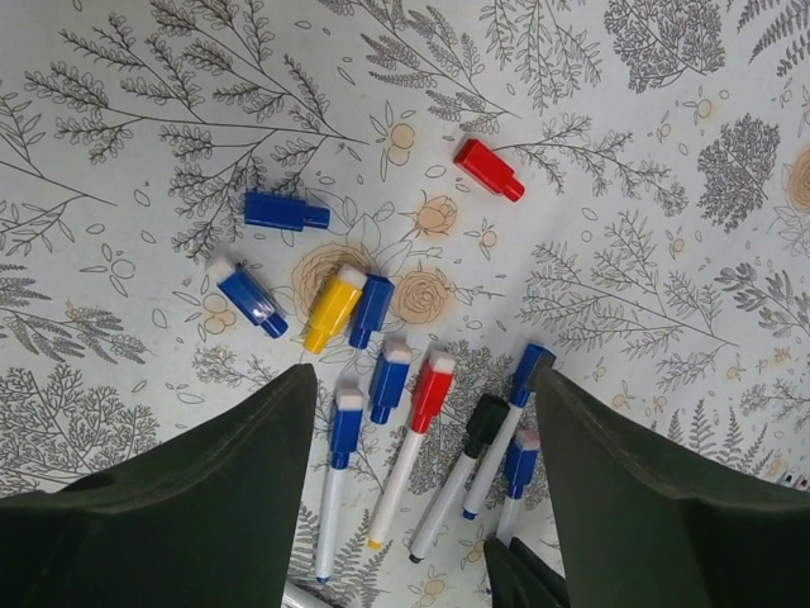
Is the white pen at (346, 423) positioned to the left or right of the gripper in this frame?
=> left
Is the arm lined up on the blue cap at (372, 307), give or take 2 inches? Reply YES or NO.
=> NO
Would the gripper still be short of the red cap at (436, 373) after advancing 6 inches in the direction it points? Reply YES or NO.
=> NO
